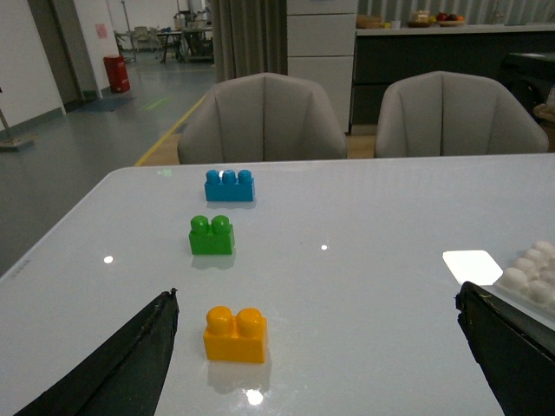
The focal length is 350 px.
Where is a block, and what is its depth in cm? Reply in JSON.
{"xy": [234, 338], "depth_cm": 35.7}
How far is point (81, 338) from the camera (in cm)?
41.3
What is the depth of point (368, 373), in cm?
36.0
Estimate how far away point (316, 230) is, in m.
0.606
